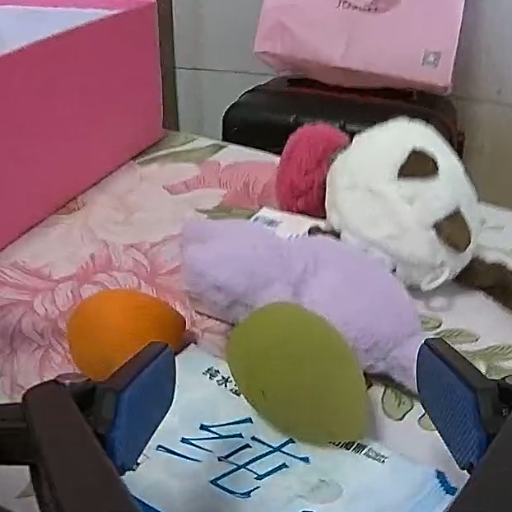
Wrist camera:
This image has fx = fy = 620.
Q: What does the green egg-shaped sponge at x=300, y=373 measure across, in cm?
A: Looks like 3.9 cm.
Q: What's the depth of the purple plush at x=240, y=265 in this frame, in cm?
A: Somewhere near 23.0 cm.
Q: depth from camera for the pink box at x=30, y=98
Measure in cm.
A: It's roughly 32.3 cm from the lens.
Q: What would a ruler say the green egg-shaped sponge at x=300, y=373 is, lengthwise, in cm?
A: Maybe 5.5 cm.
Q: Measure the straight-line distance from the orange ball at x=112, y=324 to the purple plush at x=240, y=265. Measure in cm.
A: Roughly 5.7 cm in a straight line.
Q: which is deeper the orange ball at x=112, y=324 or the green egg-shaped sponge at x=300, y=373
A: Farther: the orange ball
